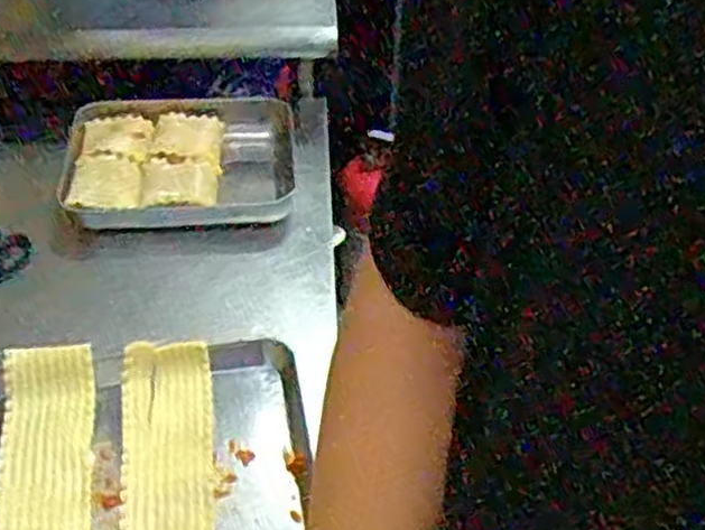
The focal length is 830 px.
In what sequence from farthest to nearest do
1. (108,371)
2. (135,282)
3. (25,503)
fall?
(135,282) → (108,371) → (25,503)

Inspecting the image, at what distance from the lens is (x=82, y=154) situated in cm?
91.1

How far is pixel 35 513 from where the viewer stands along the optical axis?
654 mm

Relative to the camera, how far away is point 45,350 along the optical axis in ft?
2.366

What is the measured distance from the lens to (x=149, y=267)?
849mm

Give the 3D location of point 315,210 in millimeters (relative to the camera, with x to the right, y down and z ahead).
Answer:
(-41, -60, 911)

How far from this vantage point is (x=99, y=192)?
2.851 ft

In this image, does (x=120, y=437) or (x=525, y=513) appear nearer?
(x=525, y=513)

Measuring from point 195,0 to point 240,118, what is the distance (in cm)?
14.1

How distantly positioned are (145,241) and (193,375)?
189 millimetres

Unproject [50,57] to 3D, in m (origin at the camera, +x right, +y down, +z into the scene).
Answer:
(-0.335, -0.230, 0.929)

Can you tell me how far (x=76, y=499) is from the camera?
26.12 inches

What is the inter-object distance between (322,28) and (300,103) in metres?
0.092

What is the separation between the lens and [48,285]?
816mm

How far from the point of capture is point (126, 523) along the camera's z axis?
0.652 meters

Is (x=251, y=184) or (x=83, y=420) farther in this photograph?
(x=251, y=184)

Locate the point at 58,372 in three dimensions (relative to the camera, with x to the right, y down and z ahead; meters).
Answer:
(-0.260, 0.095, 0.723)

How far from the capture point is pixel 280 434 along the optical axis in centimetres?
72.2

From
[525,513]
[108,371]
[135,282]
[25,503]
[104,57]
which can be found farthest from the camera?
[104,57]

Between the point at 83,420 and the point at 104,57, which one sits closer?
the point at 83,420

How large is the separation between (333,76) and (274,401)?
447 mm

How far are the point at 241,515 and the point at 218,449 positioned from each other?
6.5cm

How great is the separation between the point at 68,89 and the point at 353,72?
34.0 centimetres
